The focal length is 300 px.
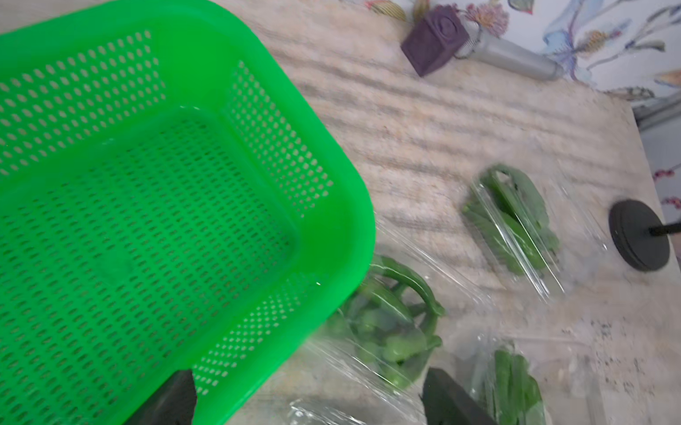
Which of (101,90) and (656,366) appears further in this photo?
(656,366)

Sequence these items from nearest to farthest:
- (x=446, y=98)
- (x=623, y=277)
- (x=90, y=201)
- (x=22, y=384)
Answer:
(x=22, y=384) < (x=90, y=201) < (x=446, y=98) < (x=623, y=277)

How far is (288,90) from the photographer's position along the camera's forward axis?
9.54 inches

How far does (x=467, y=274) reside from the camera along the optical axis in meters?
0.386

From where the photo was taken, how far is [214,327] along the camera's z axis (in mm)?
254

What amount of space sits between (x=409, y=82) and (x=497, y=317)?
1.029ft

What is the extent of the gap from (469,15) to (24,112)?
0.538 m

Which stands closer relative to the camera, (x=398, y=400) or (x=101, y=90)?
(x=101, y=90)

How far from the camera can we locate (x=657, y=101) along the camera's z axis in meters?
0.658

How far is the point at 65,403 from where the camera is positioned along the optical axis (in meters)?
0.200

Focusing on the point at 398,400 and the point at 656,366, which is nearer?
the point at 398,400

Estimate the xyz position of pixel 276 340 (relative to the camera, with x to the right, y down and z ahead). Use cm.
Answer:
(-4.3, 7.8, 18.9)

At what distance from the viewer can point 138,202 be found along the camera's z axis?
256 millimetres

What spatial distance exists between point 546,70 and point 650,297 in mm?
372

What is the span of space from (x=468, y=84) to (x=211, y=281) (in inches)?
17.95

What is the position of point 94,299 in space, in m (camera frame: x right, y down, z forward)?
(-0.203, 0.067, 0.223)

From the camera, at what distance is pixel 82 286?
0.732 feet

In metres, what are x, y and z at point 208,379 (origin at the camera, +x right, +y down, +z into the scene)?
(-0.090, 0.106, 0.191)

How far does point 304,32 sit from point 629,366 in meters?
0.614

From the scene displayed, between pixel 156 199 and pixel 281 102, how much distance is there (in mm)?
145

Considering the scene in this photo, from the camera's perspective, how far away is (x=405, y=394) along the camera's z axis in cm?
31.3

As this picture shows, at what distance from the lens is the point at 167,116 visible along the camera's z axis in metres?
0.289

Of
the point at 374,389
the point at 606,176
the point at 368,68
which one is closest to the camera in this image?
the point at 374,389
